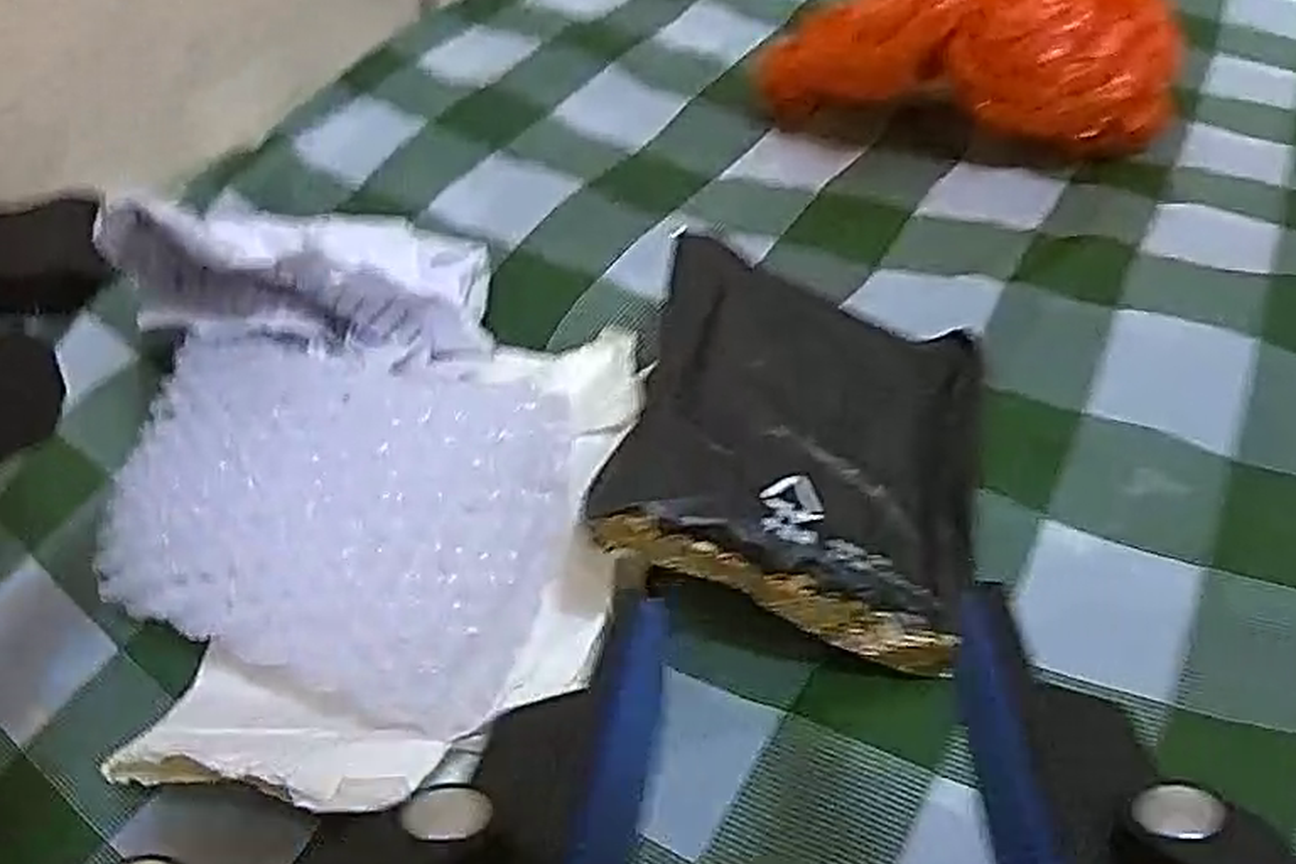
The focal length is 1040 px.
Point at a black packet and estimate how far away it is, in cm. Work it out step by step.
Pixel: (792, 461)
Edges: (647, 394), (970, 518)
Size in the image = √((970 - 647)² + (518 - 394)²) = 346 px
Physical size ≈ 6.2 cm
Distance = focal length · physical size / size in the image = 1040 · 6.2 / 346 = 18.6 cm
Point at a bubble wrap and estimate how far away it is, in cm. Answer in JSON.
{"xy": [323, 515], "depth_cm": 15.9}
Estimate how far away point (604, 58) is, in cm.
32.7
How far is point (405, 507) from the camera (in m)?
0.159
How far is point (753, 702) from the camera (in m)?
0.166
